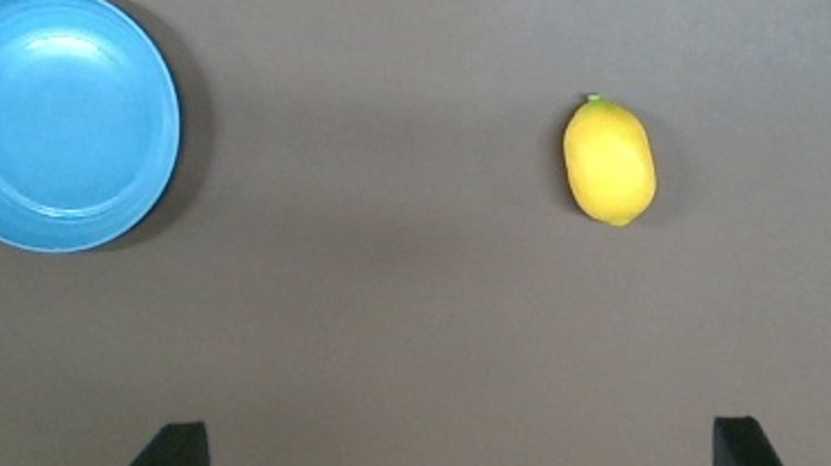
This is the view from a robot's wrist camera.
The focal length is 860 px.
Determine the physical width of the yellow lemon. [cm] about 6.0cm
How far from the camera would you say the yellow lemon is (cm)? about 56.0cm
What distance is the blue plate from the camera at (cm)? about 63.3cm
how long is the yellow lemon
[cm] about 9.0cm
what's the real distance the yellow lemon at (611, 162) to the blue plate at (47, 118)
[cm] about 41.8cm
